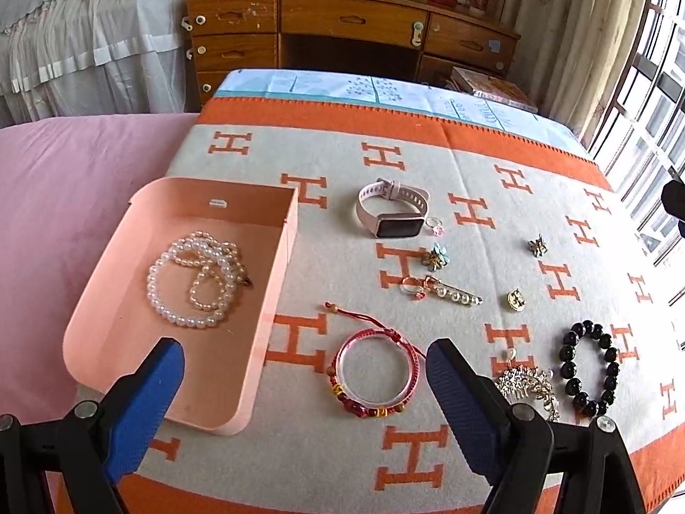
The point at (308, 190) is 0 cm above the table.
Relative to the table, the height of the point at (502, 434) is 14 cm.
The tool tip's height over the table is 9 cm.
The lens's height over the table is 22 cm.
